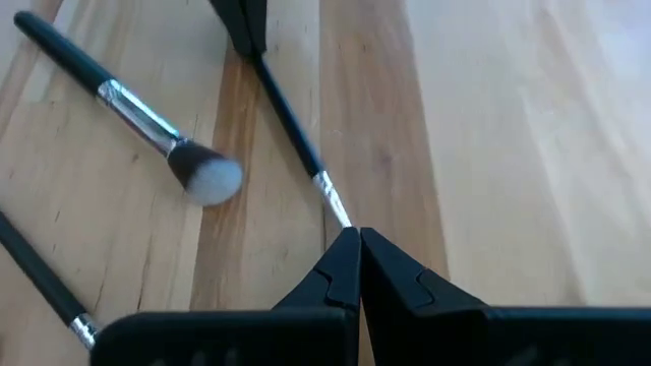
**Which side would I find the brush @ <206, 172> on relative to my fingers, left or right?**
left

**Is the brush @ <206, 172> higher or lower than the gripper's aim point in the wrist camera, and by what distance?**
up by 19 mm

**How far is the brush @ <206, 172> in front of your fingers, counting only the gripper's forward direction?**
14 mm

